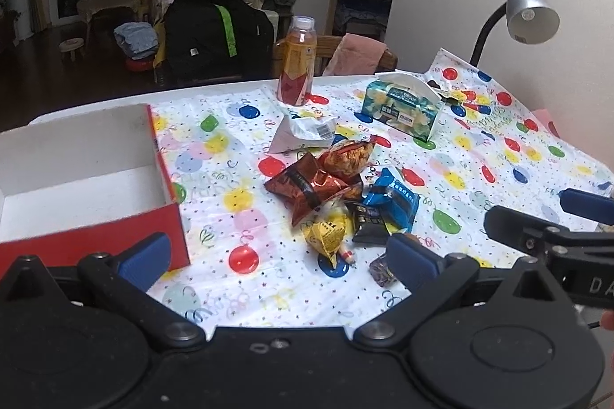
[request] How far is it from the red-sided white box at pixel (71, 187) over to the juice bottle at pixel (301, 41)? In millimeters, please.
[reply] 484 millimeters
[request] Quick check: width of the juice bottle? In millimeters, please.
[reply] 61 millimeters
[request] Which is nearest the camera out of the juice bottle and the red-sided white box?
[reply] the red-sided white box
